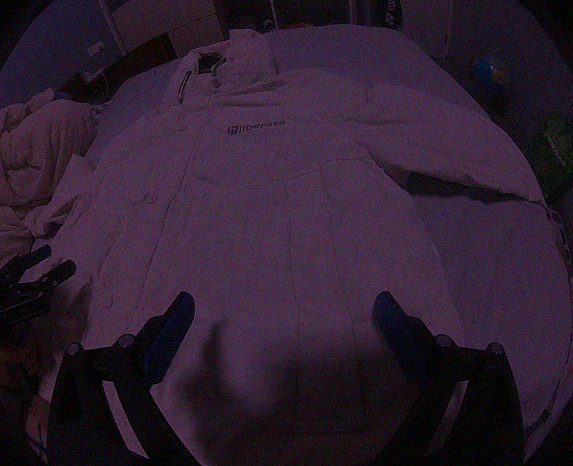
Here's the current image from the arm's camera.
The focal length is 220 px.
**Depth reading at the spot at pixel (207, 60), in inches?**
around 14.4 inches

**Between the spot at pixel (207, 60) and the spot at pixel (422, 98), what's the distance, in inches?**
around 17.8 inches

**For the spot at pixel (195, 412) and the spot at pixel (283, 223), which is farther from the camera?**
the spot at pixel (283, 223)

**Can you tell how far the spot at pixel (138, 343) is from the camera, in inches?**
around 2.4 inches

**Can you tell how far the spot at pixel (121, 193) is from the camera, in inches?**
around 10.9 inches

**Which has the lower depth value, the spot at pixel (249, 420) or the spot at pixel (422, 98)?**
the spot at pixel (249, 420)

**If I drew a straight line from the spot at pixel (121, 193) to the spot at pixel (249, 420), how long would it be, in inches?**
around 13.7 inches

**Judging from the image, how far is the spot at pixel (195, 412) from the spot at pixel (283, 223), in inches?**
around 6.4 inches

